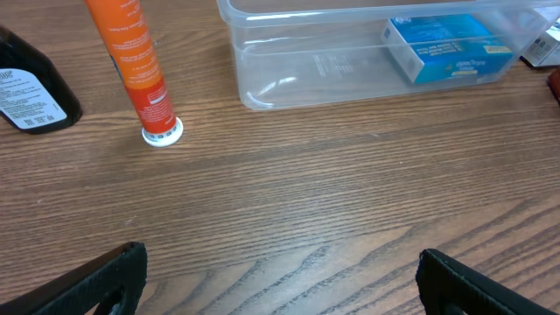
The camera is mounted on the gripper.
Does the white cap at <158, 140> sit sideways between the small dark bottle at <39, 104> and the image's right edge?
yes
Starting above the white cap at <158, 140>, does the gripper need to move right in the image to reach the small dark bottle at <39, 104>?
no
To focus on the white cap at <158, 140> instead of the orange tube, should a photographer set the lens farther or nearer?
farther
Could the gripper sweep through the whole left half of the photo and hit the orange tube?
yes
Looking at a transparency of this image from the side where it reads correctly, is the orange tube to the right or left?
left
